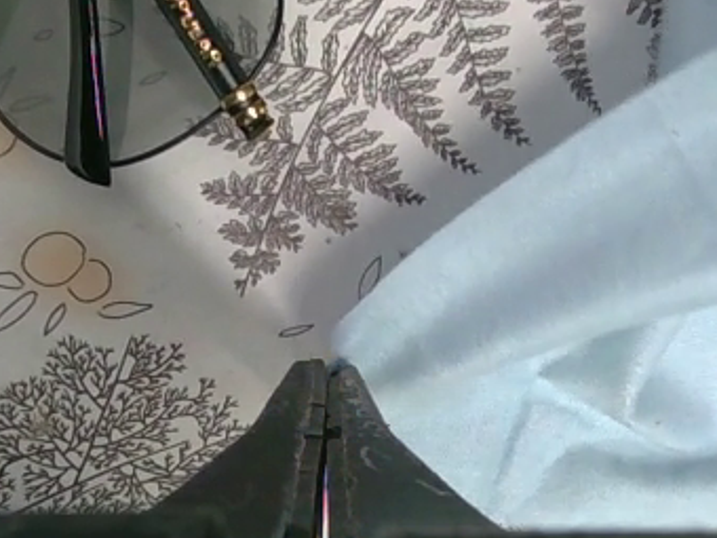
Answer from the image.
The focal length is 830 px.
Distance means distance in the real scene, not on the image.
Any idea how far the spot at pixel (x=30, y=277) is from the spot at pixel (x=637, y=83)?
Roughly 12.8 centimeters in a straight line.
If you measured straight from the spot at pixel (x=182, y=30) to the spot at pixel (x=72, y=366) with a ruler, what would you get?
approx 6.7 centimeters
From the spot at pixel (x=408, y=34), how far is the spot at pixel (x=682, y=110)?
About 5.2 centimeters.
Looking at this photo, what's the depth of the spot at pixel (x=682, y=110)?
The camera is 14.6 centimeters from the spot at pixel (x=682, y=110).
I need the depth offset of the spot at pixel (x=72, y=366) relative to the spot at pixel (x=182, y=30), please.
About 2.9 centimeters further away.
